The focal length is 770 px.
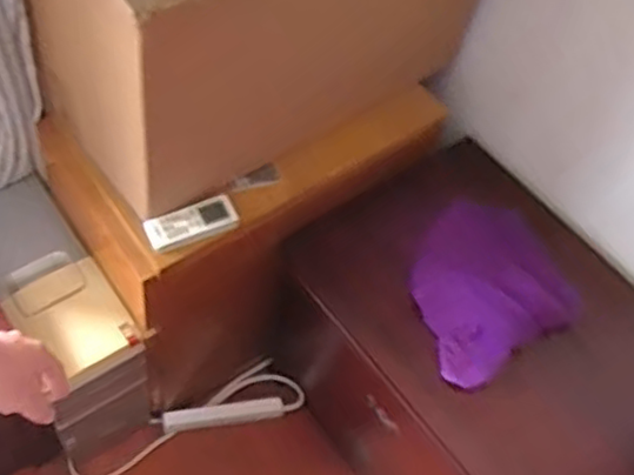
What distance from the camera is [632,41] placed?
118.2 centimetres

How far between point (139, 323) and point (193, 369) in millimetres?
372

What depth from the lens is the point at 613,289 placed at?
1.282m

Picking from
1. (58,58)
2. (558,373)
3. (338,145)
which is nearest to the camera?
(58,58)

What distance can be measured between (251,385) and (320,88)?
693mm

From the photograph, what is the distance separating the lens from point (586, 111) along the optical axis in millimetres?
1249

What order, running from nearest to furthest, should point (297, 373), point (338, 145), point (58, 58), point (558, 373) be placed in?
point (58, 58), point (338, 145), point (558, 373), point (297, 373)

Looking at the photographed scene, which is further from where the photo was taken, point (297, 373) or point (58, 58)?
point (297, 373)

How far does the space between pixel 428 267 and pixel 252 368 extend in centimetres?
52.3

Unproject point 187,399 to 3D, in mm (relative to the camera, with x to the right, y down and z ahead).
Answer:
(-260, 324, 1520)

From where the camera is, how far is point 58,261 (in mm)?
1206

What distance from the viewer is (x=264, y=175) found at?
1.094 meters

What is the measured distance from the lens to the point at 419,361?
4.008 feet

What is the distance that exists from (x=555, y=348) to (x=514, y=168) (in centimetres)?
29.6

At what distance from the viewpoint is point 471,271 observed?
1.163 meters

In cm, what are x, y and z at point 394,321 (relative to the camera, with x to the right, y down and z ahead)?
(11.4, 12.8, 120.7)

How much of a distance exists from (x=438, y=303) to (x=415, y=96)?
302mm

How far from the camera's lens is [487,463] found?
1275mm

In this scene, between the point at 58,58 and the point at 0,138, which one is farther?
the point at 0,138

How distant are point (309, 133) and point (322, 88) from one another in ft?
0.255

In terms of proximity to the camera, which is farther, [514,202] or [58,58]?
[514,202]

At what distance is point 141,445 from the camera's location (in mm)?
1395

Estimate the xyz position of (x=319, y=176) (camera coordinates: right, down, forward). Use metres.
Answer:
(0.001, -0.088, 1.121)
